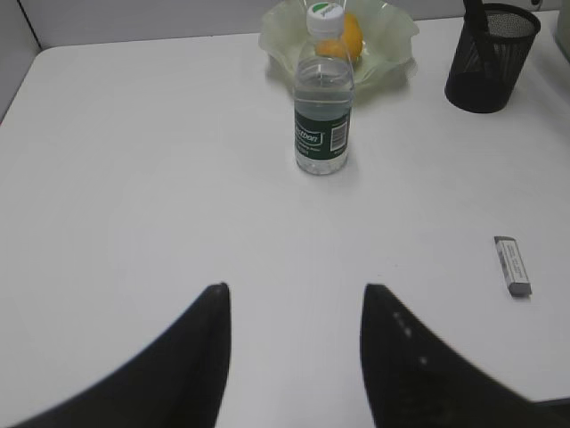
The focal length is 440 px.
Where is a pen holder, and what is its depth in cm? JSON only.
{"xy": [490, 58], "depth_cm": 49.4}
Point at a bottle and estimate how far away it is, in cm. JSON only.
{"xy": [323, 75], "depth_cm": 39.9}
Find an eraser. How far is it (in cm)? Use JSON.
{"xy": [508, 249], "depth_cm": 40.3}
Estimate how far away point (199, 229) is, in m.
0.435
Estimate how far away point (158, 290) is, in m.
0.391
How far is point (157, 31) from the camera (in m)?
0.674
